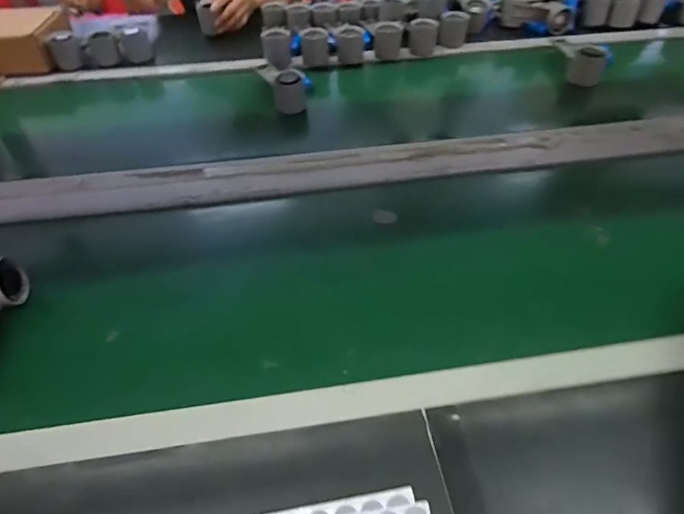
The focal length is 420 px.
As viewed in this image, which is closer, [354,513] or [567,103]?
[354,513]

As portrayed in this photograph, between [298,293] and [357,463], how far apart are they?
0.425 m

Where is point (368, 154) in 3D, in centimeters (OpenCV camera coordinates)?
(4.1, -16.0, 65.2)

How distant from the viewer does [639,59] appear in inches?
43.91

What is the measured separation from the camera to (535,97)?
119.2cm

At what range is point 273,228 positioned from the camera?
727mm

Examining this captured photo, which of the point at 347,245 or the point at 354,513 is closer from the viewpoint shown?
the point at 354,513

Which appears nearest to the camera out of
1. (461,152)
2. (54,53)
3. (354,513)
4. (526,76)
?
(354,513)

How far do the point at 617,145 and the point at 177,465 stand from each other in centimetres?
77.4

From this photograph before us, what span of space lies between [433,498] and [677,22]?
1381 mm

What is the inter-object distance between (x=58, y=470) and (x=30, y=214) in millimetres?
392

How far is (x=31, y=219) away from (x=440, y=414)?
24.07 inches

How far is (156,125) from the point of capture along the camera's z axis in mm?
1119

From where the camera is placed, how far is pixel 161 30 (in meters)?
1.150

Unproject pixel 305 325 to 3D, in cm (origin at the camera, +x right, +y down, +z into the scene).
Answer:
(-6.9, 12.9, 78.0)

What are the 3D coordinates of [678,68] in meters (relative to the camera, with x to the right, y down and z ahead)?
(0.925, -0.519, 1.151)

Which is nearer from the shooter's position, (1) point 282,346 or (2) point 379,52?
(1) point 282,346

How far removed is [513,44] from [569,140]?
41.6 cm

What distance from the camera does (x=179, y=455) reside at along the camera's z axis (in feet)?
1.197

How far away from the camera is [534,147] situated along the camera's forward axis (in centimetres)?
68.8

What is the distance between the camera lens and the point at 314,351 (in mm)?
783

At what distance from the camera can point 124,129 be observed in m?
1.062

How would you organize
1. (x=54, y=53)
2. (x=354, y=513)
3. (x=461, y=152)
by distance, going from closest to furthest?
1. (x=354, y=513)
2. (x=461, y=152)
3. (x=54, y=53)
